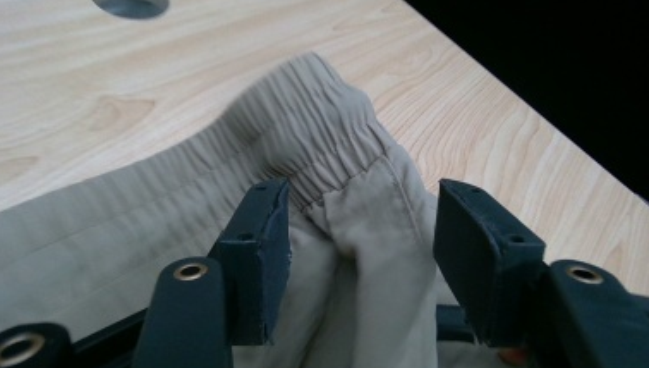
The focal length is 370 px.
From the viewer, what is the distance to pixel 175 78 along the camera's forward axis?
0.782ft

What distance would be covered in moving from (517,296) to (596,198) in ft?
1.071

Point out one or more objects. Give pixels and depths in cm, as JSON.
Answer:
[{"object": "gathered elastic waistband", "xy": [313, 140], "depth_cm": 17.6}]

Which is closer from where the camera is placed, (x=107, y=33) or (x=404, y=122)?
(x=107, y=33)

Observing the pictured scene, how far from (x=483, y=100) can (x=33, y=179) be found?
0.343 meters

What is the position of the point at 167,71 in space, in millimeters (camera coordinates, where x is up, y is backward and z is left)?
(72, -239, 100)

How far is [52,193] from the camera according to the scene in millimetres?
172

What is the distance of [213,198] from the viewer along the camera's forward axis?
0.635 feet

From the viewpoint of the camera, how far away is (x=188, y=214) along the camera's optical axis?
0.617 feet

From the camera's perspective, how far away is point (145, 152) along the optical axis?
20.3 centimetres

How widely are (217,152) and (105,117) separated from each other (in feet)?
0.219

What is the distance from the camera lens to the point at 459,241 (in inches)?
3.51

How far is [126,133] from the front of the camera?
20.6 centimetres

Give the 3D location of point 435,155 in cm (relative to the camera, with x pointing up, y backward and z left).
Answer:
(2.1, -28.3, -8.4)

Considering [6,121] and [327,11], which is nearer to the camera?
[6,121]

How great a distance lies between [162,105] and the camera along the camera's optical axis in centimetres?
22.4

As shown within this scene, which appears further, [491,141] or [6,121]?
[491,141]

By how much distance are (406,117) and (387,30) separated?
113 mm
